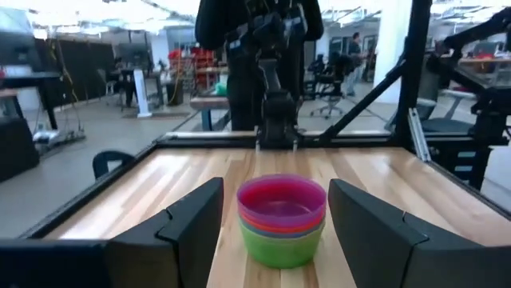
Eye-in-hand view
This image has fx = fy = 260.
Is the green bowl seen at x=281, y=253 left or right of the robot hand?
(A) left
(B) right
(B)
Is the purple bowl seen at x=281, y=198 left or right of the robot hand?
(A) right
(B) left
(A)
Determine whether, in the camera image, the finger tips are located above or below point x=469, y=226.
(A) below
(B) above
(B)
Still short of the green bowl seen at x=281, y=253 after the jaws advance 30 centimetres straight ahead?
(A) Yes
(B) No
(B)
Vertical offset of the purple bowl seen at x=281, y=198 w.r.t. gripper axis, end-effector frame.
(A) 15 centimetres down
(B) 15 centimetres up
(A)
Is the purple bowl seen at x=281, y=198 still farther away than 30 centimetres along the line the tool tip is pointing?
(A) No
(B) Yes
(A)
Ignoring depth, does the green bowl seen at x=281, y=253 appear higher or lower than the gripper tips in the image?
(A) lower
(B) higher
(A)
